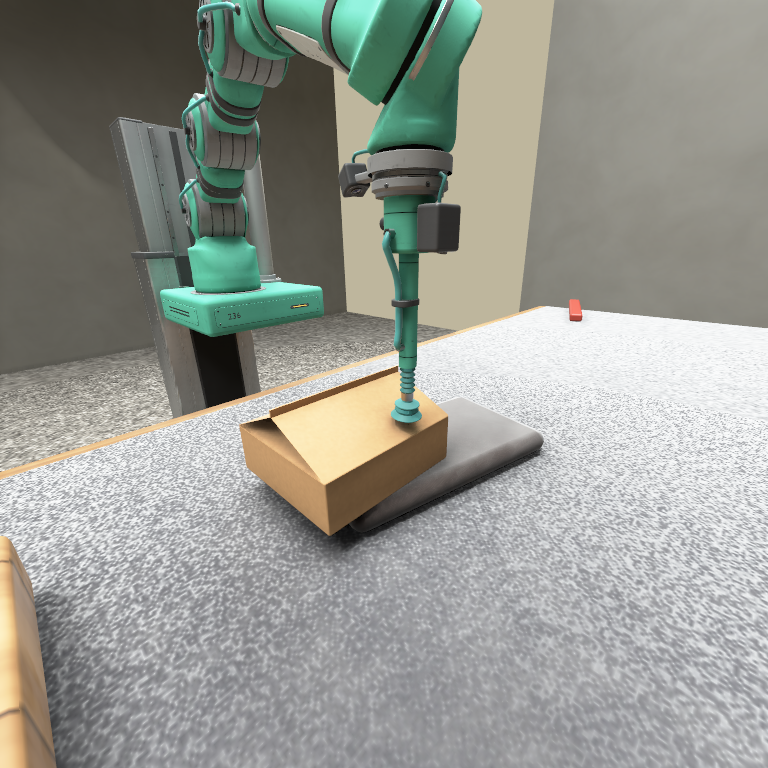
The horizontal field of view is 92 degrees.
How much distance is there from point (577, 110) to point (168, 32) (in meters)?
3.632

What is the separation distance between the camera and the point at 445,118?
0.273 m

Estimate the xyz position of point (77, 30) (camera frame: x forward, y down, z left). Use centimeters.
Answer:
(294.1, -282.6, 245.0)

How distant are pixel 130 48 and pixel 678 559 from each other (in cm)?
485.7

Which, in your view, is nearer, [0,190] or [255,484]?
[255,484]

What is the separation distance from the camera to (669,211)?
226.4cm

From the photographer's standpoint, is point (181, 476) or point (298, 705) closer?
point (298, 705)

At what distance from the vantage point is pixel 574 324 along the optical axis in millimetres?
1248

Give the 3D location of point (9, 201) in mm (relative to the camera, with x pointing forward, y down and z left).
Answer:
(2903, -1440, 2955)

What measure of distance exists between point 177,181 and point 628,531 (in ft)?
3.772

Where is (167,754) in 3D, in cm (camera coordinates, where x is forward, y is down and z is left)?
(21.4, 21.5, 12.6)

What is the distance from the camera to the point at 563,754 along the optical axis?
0.210m

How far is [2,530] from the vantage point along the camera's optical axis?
386 mm

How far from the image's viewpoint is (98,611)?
0.298m

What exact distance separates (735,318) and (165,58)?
4.983 m

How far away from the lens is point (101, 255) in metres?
3.383

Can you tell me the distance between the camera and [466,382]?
76.1 cm

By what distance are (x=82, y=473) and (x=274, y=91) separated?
502.4cm

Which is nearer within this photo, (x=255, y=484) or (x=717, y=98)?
(x=255, y=484)

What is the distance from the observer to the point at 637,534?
364mm

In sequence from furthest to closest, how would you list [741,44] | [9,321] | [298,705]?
[9,321]
[741,44]
[298,705]

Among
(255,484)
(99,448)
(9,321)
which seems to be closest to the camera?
(255,484)

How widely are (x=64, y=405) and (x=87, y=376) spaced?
2.130ft
